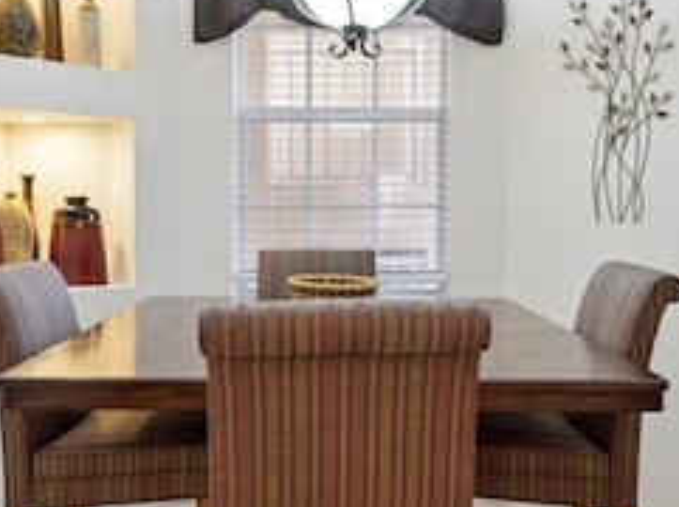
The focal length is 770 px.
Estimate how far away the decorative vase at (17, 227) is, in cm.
278.0
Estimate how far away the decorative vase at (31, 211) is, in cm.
294.5
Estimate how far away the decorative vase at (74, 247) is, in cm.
287.9
